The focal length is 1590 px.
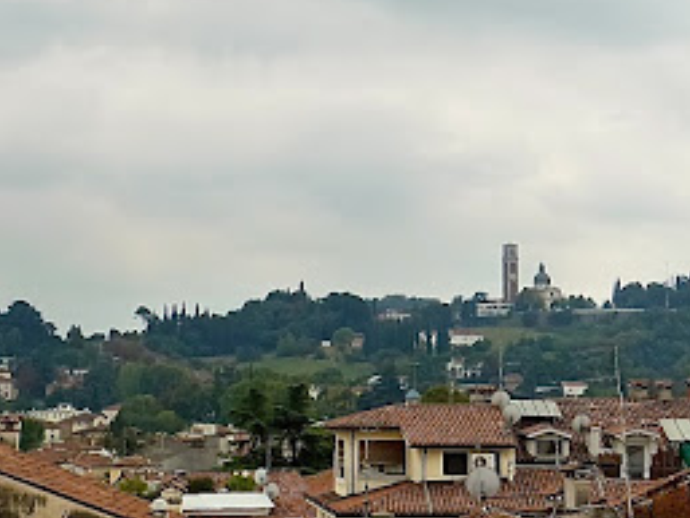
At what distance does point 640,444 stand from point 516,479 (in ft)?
60.3

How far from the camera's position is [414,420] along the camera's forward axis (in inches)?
2003

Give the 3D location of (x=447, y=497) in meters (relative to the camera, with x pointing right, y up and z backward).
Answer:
(2.89, -6.75, -45.15)

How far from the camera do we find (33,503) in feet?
105

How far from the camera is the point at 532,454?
55.2 metres

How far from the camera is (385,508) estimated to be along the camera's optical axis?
4380cm

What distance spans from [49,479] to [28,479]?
103 cm

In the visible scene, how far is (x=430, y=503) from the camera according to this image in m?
44.6

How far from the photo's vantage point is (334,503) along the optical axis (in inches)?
1877

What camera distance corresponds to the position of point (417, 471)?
4900 cm

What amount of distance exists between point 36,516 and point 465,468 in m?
19.5

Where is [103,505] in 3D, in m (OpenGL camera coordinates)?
(-4.90, -5.00, -32.44)

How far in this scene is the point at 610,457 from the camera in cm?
5638

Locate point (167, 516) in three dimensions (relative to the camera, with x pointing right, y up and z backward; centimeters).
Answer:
(-396, -576, -3577)

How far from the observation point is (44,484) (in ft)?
106
